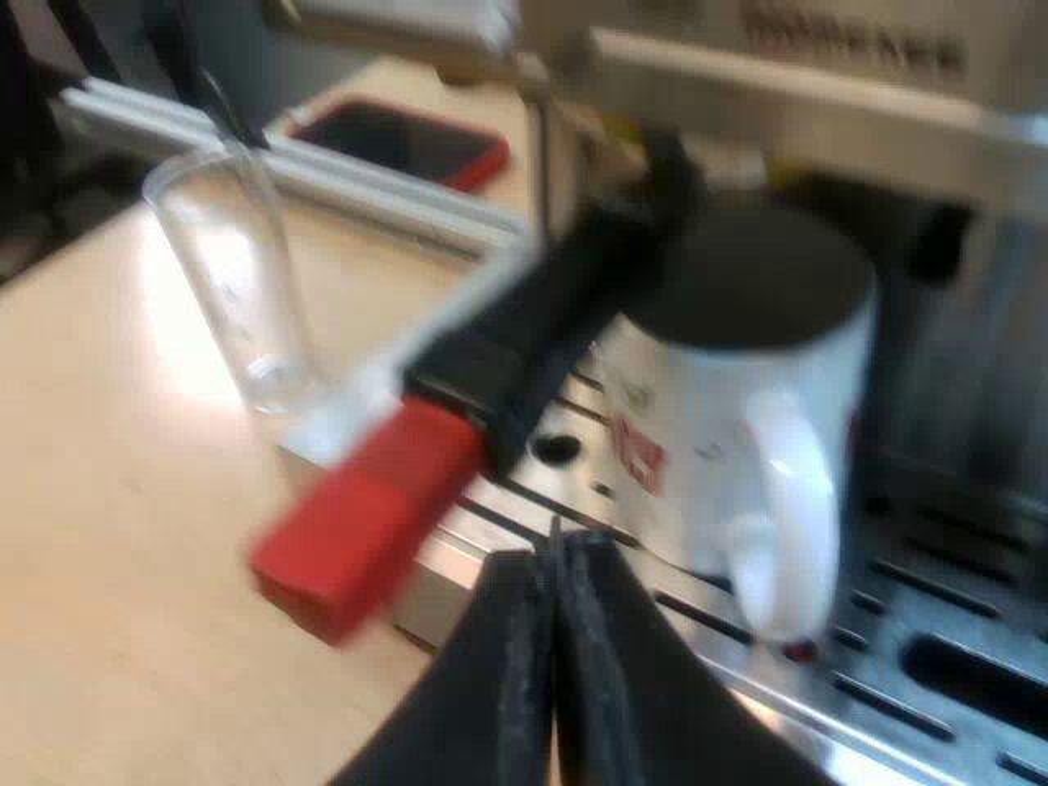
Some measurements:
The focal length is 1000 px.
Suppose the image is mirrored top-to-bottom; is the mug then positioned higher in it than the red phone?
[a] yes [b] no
[a]
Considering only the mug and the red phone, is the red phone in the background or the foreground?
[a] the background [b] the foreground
[a]
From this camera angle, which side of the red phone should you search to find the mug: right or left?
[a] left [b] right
[b]
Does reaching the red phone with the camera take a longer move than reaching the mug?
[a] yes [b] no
[a]
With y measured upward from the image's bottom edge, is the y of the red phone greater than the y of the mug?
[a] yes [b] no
[a]
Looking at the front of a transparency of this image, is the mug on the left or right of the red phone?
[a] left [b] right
[b]
